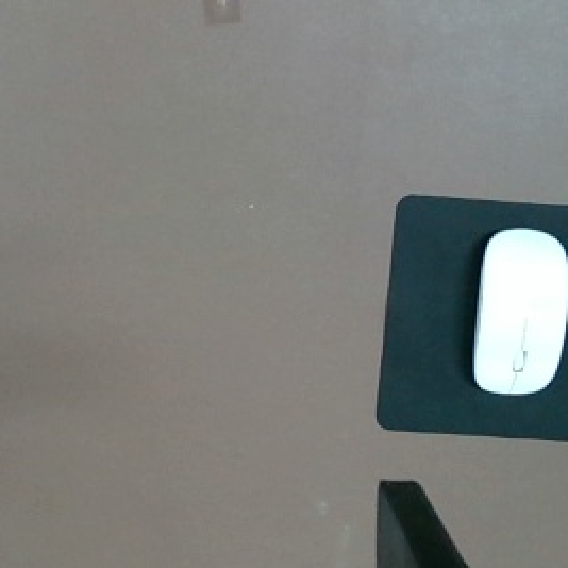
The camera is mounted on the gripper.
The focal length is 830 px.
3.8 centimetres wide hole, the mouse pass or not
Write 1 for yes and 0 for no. 0
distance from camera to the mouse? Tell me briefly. The z-distance from the camera to the mouse is 53.9 centimetres.
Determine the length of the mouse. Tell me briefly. Tip to tip, the mouse measures about 11.1 centimetres.
